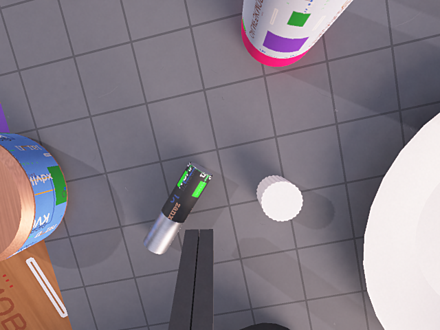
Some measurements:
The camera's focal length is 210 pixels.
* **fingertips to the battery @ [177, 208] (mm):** 25
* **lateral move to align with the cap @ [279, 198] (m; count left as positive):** -0.049
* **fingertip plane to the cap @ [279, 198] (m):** 0.006
